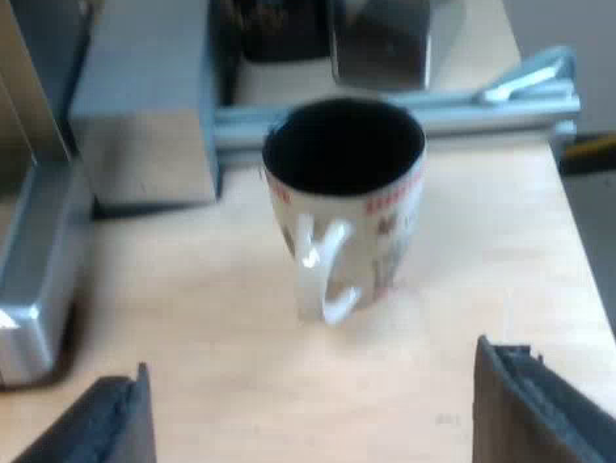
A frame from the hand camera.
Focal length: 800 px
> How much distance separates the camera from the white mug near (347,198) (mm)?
Its depth is about 376 millimetres.
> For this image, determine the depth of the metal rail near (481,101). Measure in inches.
Looks like 21 inches.
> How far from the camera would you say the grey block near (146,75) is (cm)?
Roughly 50 centimetres from the viewpoint.
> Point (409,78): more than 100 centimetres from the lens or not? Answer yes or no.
no
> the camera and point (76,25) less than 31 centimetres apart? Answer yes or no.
no
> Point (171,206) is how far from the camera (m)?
I'd estimate 0.53 metres.
